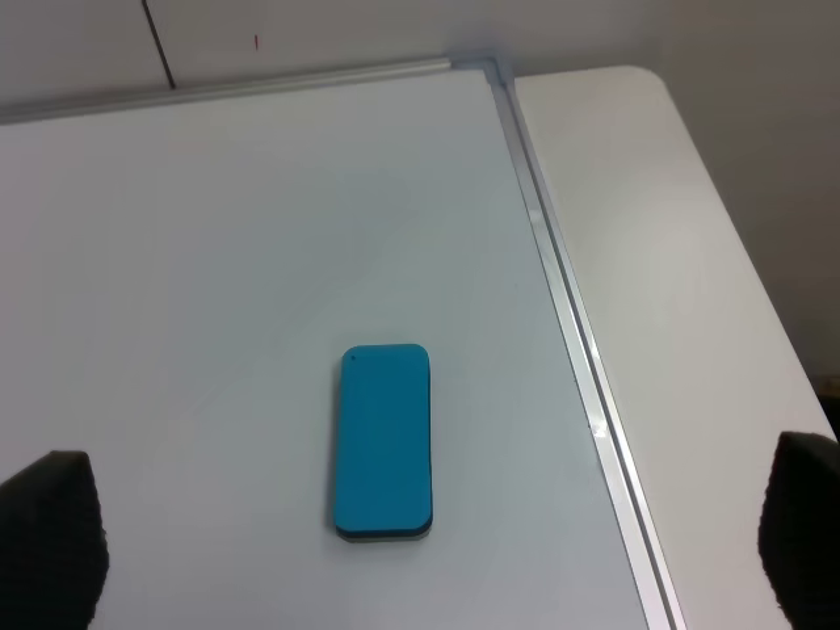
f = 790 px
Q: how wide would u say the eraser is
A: About 53 millimeters.
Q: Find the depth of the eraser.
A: About 439 millimeters.
